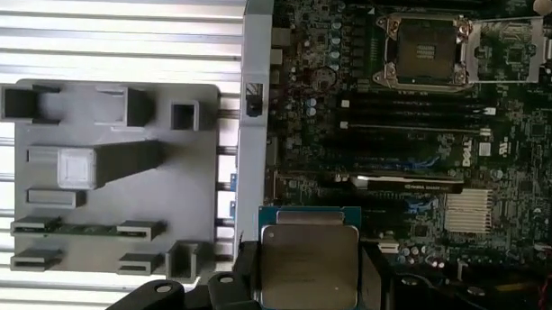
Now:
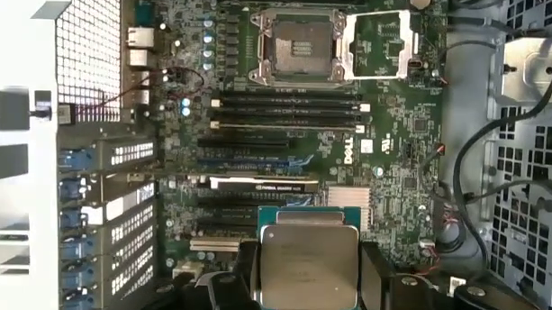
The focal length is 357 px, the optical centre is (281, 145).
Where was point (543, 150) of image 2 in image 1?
out of view
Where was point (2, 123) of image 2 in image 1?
[129, 120]
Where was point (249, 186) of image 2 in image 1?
[397, 186]
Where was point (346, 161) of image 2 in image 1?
[464, 164]
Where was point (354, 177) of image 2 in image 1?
[472, 179]
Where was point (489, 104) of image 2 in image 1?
out of view
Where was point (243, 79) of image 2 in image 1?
[366, 81]
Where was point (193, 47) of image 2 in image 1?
[318, 48]
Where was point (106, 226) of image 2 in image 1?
hidden
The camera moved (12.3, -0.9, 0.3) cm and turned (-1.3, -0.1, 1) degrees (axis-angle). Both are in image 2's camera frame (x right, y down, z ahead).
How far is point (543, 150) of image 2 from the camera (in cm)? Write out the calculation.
Same point in image 1: out of view, so can't triangulate
Estimated depth ≈ 30.1 cm
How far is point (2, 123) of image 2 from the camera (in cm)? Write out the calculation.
Same point in image 1: (129, 120)
Lens distortion: small
With the camera's turn undone = (129, 120) rotated by (1.3, 0.1, -1) degrees = (129, 115)
Disparity in x = 129 − 2 = 127 px
Pixels from centre = 129 − 281 = -152 px
Depth = (focal length × move right − pixels from centre × move ahead) / disparity = (357 × 12.3 − (-152) × 0.3) / 127 = (4391.1 − (-45.6)) / 127 = 4436.7 / 127 = 34.9 cm
